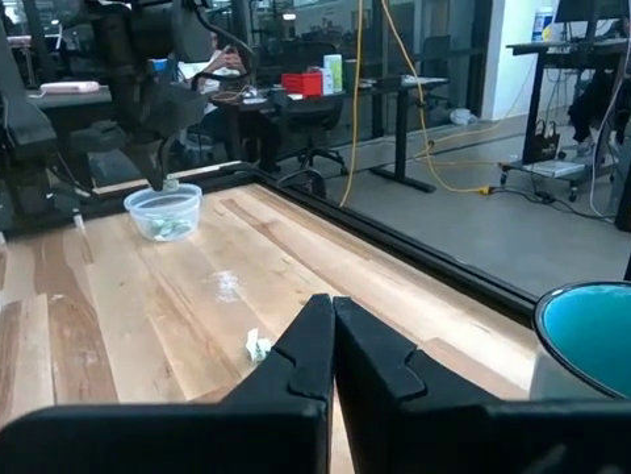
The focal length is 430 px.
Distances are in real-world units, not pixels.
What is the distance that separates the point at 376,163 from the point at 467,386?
3.699m

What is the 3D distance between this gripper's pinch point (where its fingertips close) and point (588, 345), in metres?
0.192

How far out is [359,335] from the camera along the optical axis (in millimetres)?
81

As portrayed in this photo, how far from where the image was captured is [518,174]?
353.4cm

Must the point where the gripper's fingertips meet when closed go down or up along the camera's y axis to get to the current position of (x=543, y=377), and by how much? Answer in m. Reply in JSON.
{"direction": "down", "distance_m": 0.052}

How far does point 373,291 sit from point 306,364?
0.374 meters

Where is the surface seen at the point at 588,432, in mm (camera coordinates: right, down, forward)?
(23, 16, 36)

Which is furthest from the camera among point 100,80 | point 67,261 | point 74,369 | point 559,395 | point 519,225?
point 519,225

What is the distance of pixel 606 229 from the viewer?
2548 millimetres

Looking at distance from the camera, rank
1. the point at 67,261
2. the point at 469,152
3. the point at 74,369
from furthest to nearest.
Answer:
the point at 469,152, the point at 67,261, the point at 74,369

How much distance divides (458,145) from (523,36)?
4.293 ft

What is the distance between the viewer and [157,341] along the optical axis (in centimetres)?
37.8

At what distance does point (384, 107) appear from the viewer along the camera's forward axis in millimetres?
3767

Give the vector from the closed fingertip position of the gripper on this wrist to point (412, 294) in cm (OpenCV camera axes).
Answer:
(8.9, 3.8, 31.7)

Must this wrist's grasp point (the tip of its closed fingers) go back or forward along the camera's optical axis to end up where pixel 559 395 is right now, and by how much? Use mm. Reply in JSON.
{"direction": "forward", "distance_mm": 96}

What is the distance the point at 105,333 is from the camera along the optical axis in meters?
0.391

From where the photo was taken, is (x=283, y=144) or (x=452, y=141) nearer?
(x=283, y=144)

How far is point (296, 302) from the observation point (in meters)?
0.425

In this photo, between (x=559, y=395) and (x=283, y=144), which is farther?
(x=283, y=144)

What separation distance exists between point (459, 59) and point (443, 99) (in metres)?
0.431

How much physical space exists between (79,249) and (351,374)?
0.587 meters

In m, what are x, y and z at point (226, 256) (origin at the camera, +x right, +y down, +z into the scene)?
(-0.112, 0.024, 0.530)

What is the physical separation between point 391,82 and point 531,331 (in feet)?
9.354

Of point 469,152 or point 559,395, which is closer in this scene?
point 559,395

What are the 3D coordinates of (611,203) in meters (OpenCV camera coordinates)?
(1.891, -0.214, 2.778)

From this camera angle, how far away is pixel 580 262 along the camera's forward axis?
221.2cm

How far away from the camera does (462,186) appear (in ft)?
10.769
